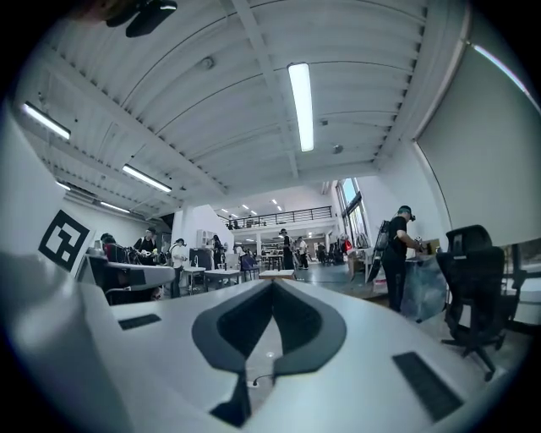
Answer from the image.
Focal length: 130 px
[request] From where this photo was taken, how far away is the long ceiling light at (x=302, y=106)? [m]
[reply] 1.08
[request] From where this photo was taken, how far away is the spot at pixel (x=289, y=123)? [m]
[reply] 1.54
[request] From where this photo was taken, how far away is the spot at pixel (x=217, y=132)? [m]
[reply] 1.57
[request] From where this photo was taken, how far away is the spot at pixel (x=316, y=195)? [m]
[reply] 5.32
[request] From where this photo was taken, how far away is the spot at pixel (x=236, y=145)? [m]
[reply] 1.85
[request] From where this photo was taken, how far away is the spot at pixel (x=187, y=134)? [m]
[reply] 1.48
